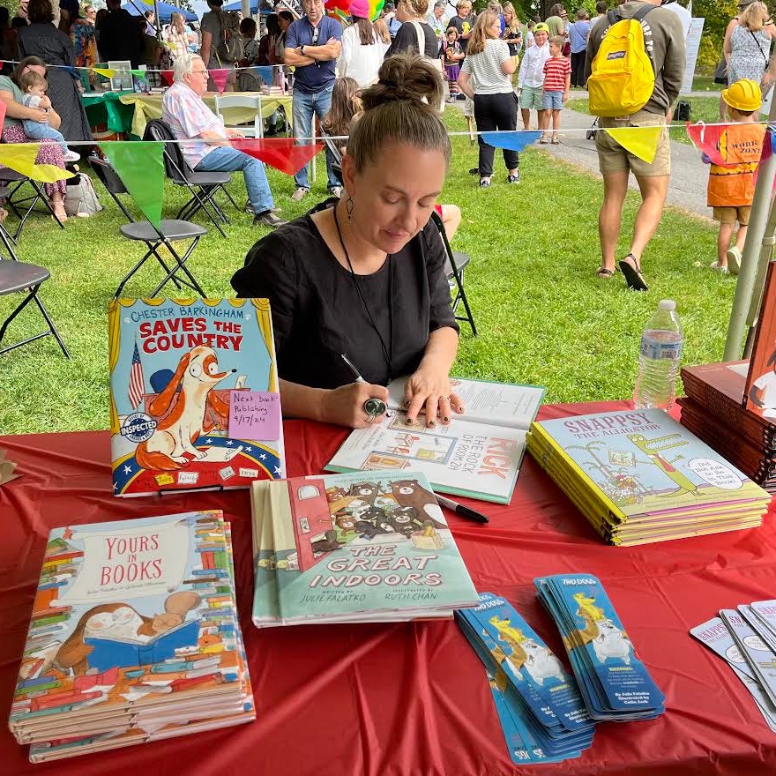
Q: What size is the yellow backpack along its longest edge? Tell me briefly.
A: 1.8 ft end to end.
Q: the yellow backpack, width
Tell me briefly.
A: Somewhere near 1.0 ft.
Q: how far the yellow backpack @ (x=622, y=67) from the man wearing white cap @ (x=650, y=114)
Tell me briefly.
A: ~1.0 ft
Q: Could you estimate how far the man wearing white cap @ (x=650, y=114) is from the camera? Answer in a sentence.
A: The depth is 16.2 ft.
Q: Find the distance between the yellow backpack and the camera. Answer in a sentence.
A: The depth is 15.7 ft.
